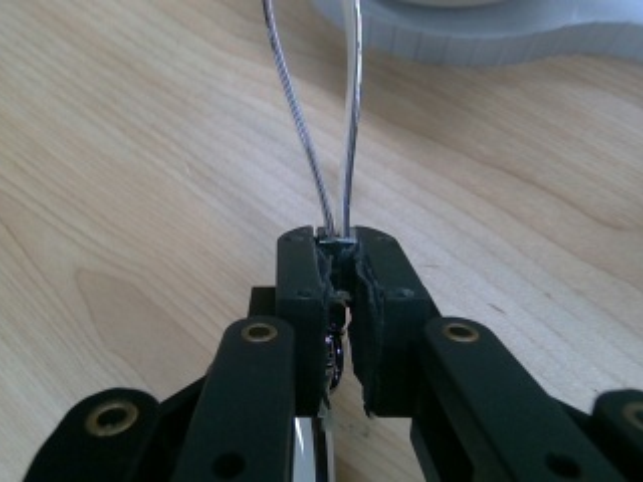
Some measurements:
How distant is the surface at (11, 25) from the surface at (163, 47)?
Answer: ~8.1 cm
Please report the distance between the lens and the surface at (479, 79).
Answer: ~17.2 cm
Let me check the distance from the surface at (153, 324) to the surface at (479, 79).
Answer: ~15.3 cm
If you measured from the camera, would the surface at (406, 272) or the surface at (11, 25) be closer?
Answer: The surface at (406, 272)
